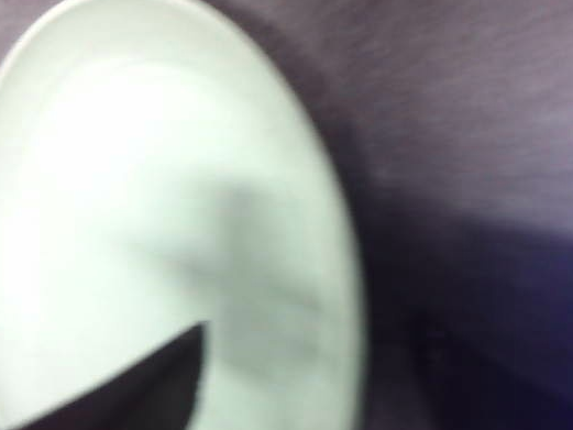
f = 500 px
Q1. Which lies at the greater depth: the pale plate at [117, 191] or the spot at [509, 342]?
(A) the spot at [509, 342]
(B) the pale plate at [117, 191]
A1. B

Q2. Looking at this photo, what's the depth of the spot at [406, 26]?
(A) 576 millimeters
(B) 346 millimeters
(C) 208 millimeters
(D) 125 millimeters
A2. D

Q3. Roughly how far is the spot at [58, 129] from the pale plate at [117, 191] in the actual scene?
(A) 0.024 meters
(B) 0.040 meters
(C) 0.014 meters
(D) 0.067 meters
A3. B

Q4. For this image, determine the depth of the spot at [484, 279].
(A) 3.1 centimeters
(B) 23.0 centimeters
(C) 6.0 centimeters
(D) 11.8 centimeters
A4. D

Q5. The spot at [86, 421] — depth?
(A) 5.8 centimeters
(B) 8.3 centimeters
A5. B

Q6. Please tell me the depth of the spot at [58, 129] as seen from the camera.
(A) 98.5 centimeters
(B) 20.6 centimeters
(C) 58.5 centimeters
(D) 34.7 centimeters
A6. B

